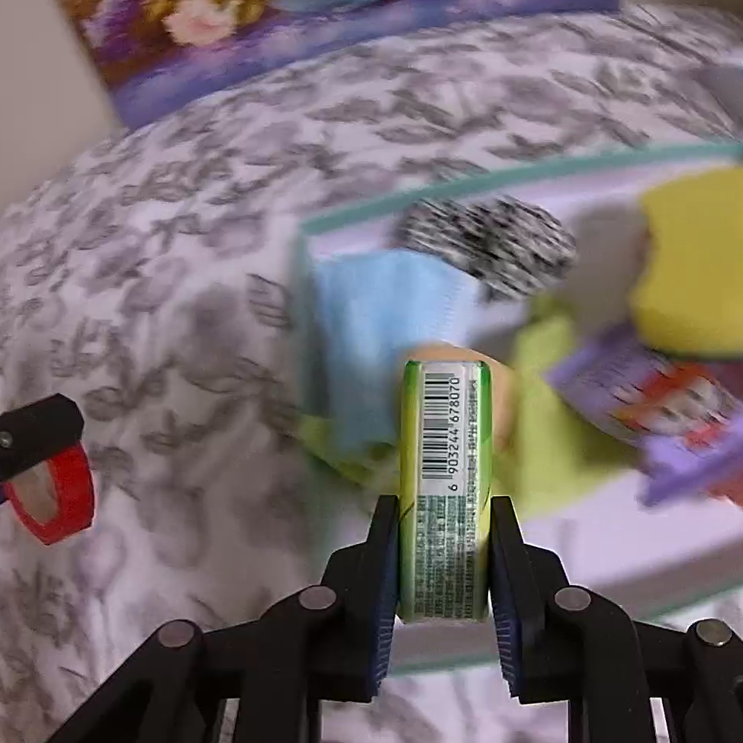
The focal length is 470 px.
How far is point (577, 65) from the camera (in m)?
0.322
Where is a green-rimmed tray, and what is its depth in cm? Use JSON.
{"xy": [509, 180], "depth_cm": 24.7}
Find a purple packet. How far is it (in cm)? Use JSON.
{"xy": [674, 413], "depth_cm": 15.5}
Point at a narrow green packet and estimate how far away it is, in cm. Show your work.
Location: (445, 429)
Endpoints: (446, 359), (447, 620)
Apparent size = √((447 − 446)² + (620 − 359)²) = 261 px
True size ≈ 6.1 cm
Depth = focal length × true size / apparent size = 470 × 6.1 / 261 = 11.0 cm
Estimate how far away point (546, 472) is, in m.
0.189
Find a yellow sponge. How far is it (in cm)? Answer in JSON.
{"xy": [728, 276], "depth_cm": 15.1}
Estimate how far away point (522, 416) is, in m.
0.185
